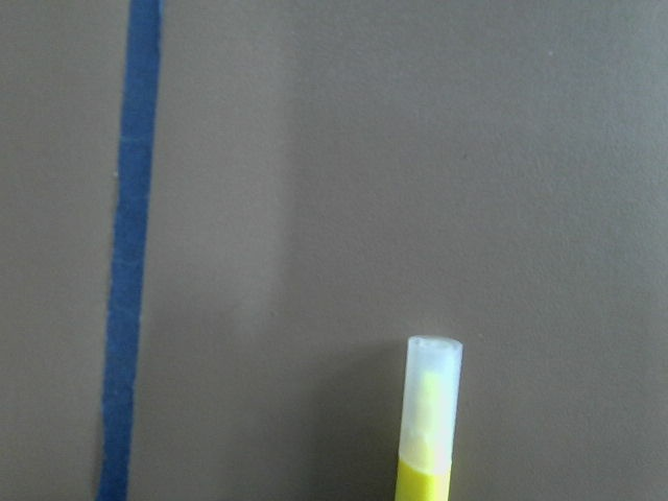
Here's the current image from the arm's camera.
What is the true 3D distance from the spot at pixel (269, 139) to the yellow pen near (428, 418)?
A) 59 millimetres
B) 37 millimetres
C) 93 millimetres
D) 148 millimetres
C
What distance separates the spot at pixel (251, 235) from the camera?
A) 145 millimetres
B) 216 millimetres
A
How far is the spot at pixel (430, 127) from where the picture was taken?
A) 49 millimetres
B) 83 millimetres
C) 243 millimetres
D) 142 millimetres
D
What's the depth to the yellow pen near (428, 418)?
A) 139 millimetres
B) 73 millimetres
A
